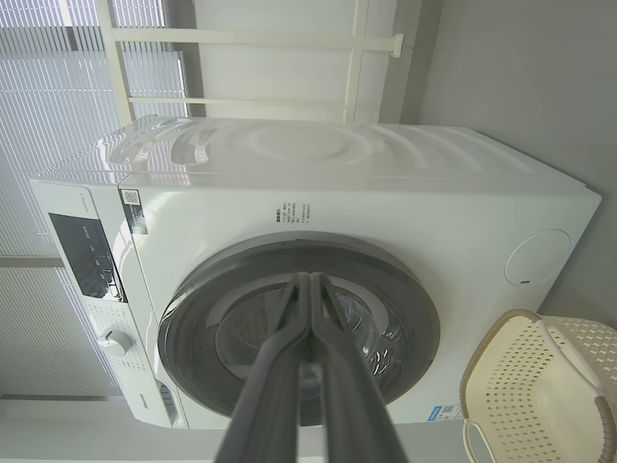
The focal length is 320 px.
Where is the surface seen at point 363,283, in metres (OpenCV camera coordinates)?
(0.074, 0.071, 0.431)

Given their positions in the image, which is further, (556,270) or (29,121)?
(29,121)

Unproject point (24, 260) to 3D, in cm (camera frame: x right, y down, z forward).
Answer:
(-121.1, 12.3, 127.2)

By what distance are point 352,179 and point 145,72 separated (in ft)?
3.016

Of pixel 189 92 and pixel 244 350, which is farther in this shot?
pixel 189 92

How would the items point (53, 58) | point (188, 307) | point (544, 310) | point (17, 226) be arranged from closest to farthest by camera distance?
point (188, 307)
point (544, 310)
point (53, 58)
point (17, 226)

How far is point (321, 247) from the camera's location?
404 millimetres

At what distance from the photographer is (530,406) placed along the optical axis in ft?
1.760

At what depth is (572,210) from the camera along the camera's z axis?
42.0 centimetres

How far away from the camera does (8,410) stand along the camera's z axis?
155.3 cm

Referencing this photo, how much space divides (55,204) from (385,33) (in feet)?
3.363

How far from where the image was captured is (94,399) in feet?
5.473

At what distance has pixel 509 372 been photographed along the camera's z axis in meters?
0.531

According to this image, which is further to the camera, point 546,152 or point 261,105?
point 261,105

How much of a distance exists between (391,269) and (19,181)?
4.649 feet

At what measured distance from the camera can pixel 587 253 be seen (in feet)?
1.502

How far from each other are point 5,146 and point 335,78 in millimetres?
1206

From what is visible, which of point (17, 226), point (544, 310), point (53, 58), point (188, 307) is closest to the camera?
point (188, 307)

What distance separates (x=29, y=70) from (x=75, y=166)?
2.911 ft

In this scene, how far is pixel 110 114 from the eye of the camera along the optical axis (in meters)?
1.049

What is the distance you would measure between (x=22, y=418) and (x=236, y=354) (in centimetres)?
180.5

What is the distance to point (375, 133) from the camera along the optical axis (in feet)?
2.092

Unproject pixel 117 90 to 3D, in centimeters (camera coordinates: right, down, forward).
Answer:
(-57.6, -42.3, 91.2)
